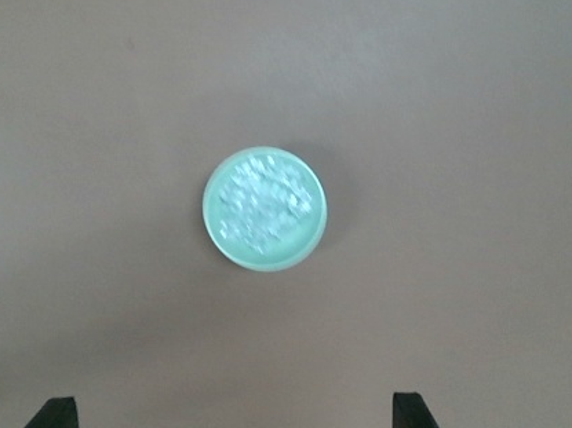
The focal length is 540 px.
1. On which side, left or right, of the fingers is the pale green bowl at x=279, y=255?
For alignment with the pale green bowl at x=279, y=255, the direction of travel is right.
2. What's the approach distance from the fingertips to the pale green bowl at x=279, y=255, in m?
Looking down the gripper's axis, the fingertips are behind the pale green bowl at x=279, y=255 by 0.442 metres.
